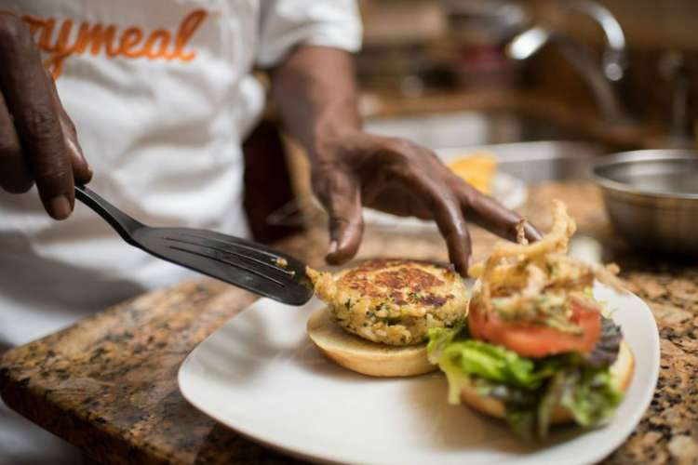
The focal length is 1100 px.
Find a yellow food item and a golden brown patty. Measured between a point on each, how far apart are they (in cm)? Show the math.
Yellow food item: at (476, 170), depth ≈ 103.0 cm
Golden brown patty: at (394, 299), depth ≈ 70.7 cm
Gap across the image ≈ 13.6 cm
Depth gap = 103.0 - 70.7 = 32.3 cm
Straight-line distance = √(gap across the image² + depth gap²) = √(13.6² + 32.3²) = 35.0 cm
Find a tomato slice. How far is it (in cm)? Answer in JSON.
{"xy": [536, 333], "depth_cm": 62.2}
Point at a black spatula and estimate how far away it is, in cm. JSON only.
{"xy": [211, 254], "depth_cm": 70.7}
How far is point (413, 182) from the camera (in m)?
0.809
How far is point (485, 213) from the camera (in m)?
0.790
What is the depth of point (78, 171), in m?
0.693
